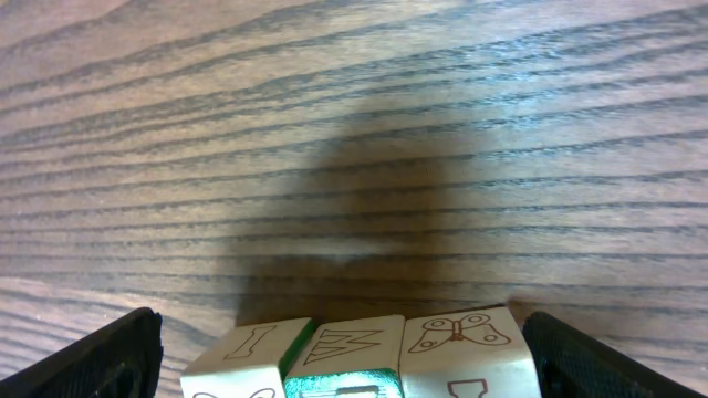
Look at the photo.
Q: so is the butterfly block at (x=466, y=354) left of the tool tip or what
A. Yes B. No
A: B.
